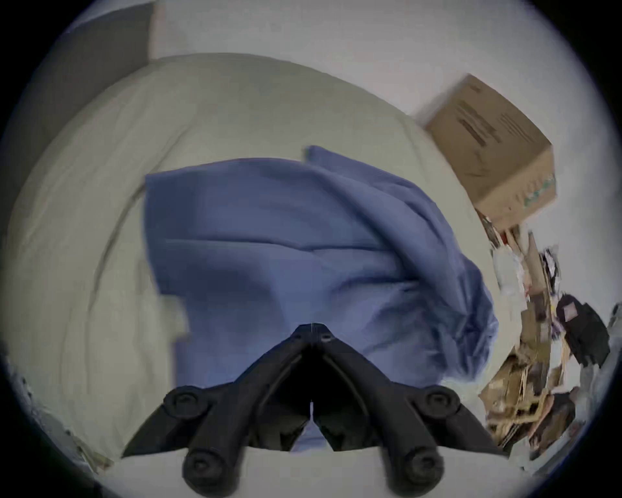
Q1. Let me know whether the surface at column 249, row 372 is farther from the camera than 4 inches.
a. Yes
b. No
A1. b

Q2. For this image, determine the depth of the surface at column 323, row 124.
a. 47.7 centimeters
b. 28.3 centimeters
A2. b

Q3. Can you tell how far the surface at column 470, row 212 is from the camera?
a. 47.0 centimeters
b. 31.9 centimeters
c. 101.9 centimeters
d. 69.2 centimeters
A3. a

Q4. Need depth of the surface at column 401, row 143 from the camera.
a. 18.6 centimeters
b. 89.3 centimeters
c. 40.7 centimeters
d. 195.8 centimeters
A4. c

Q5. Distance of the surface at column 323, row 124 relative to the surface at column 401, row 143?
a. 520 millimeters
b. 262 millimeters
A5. b

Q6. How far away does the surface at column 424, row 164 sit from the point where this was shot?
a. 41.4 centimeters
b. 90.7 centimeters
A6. a

